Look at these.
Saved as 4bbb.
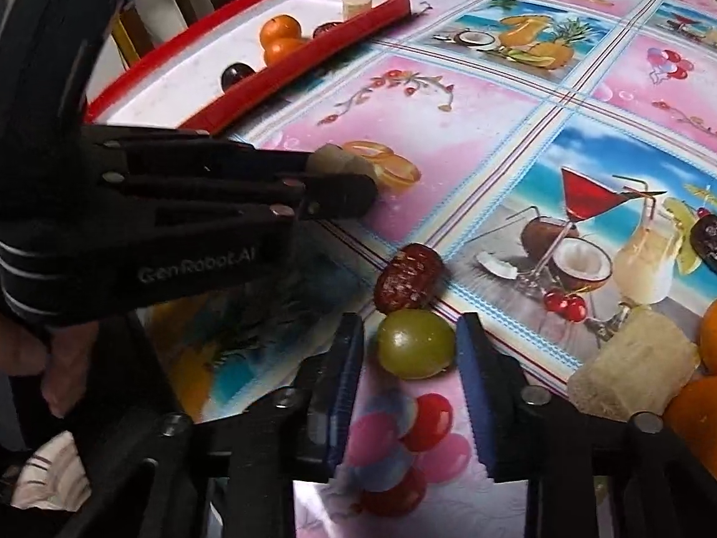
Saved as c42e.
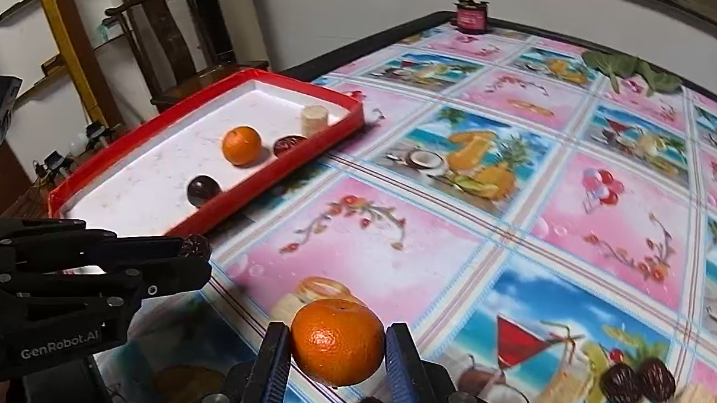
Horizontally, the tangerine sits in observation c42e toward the left.
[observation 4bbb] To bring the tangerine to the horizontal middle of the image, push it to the left.
